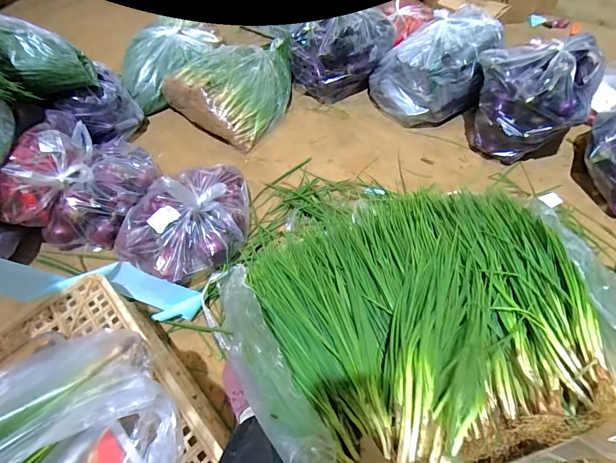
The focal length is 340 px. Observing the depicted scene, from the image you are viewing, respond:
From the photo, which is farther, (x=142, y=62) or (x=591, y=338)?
(x=142, y=62)

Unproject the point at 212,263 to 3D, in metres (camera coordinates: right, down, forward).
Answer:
(-0.237, 0.079, 0.848)

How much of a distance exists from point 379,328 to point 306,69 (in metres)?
1.041

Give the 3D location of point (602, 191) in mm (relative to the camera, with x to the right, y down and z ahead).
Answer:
(843, -115, 979)

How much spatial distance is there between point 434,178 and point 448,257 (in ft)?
1.544

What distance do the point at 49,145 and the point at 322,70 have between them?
34.20 inches

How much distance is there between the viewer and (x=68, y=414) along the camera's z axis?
357 mm

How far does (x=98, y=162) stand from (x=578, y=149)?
149.2 centimetres

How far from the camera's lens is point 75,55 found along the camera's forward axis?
997 millimetres

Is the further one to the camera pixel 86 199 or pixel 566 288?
pixel 86 199

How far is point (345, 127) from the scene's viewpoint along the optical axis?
1.240m

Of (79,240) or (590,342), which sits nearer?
(590,342)

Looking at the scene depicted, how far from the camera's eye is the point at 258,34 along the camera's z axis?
5.372ft

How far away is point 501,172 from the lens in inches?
42.99

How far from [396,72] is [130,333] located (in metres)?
1.115

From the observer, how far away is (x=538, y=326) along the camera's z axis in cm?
57.6

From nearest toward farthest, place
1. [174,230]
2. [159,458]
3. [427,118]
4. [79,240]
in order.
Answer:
1. [159,458]
2. [174,230]
3. [79,240]
4. [427,118]

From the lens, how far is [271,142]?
1.176 m

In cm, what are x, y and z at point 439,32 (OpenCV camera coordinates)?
(42.3, -64.0, 110.2)

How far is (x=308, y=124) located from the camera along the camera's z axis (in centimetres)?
123.8

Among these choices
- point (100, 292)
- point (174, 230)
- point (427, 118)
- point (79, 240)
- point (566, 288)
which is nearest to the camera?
point (566, 288)

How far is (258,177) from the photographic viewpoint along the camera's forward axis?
3.562 ft

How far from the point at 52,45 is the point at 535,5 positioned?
198.1 cm
